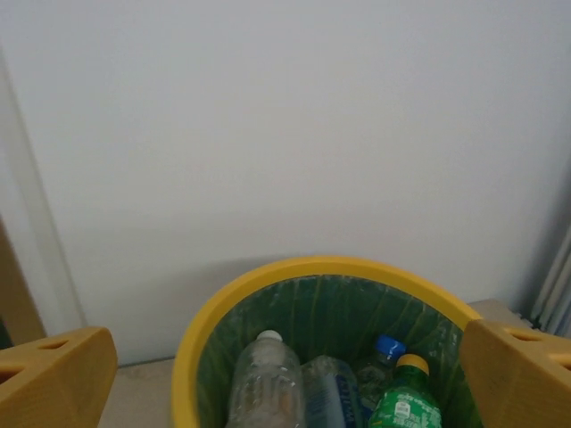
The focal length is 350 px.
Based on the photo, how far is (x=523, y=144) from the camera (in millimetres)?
625

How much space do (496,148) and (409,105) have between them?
20.3 cm

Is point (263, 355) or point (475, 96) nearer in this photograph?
point (263, 355)

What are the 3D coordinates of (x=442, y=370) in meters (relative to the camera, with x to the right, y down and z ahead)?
(0.154, 0.153, 0.332)

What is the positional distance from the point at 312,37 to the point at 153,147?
0.869 feet

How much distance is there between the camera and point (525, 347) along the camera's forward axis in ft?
0.235

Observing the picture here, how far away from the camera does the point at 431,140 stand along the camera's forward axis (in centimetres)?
57.9

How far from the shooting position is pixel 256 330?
0.373 metres

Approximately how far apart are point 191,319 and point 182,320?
0.052 ft

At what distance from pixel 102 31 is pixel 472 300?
2.818 feet

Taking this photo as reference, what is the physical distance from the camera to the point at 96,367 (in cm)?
8.7

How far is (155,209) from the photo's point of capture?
52.7 centimetres

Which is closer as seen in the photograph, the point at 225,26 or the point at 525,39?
the point at 225,26

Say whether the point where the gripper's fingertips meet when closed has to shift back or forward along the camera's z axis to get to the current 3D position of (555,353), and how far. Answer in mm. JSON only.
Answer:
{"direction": "back", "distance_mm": 25}

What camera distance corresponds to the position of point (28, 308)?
54.9 cm

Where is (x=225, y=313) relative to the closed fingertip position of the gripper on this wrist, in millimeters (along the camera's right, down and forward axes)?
(-55, 63, 239)

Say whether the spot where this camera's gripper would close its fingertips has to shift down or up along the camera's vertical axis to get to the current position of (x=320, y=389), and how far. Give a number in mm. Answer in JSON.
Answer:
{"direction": "down", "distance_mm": 125}

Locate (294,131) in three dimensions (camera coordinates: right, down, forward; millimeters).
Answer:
(19, -120, 521)

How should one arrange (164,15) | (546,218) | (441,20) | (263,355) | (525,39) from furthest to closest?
(546,218) > (525,39) > (441,20) > (164,15) > (263,355)

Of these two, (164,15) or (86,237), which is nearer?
(164,15)

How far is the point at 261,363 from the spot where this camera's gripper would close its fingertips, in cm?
21.7

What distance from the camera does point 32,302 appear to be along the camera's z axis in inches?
21.53

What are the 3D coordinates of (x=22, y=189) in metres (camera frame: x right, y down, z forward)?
(-0.354, -0.030, 0.470)

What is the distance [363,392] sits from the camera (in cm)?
34.1

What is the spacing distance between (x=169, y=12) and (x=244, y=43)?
0.096m

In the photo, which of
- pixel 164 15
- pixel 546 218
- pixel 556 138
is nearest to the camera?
pixel 164 15

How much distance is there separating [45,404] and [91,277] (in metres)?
0.553
